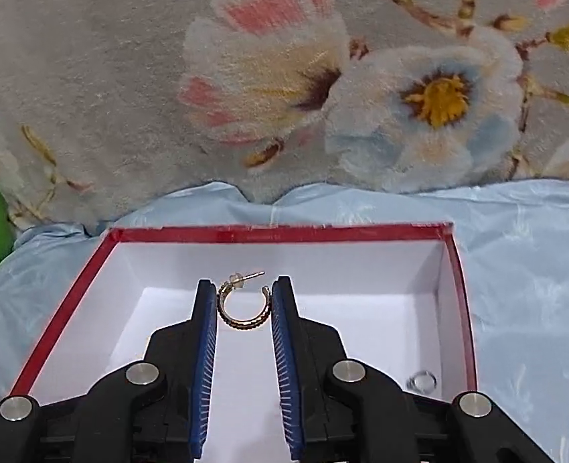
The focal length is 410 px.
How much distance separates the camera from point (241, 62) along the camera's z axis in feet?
1.182

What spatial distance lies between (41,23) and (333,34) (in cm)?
29.5

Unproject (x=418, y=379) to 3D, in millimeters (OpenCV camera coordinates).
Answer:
(113, 125, 322)

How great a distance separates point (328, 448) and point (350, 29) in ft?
1.126

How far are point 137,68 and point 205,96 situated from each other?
76mm

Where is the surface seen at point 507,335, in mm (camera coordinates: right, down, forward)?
(212, 101, 346)

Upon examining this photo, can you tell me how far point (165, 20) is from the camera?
1.078ft

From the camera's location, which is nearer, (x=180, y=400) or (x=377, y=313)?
(x=180, y=400)

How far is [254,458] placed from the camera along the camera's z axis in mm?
295

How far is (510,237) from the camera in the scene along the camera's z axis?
0.391 metres

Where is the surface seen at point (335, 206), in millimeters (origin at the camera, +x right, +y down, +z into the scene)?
(52, -26, 424)

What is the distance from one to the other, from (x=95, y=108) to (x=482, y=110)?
0.417 metres

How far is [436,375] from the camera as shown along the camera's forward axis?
321 millimetres

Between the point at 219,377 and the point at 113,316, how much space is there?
0.132 metres

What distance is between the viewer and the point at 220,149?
45.4cm

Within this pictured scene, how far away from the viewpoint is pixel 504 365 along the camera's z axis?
1.068ft

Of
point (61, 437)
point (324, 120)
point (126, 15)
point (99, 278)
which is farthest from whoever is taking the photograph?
point (324, 120)

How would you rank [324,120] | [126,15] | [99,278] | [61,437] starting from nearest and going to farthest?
1. [61,437]
2. [126,15]
3. [99,278]
4. [324,120]

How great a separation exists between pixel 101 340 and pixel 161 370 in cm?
34.5

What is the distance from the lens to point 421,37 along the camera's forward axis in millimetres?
327

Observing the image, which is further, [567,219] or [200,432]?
[567,219]

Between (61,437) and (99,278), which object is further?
(99,278)

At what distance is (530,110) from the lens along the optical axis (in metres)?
0.373
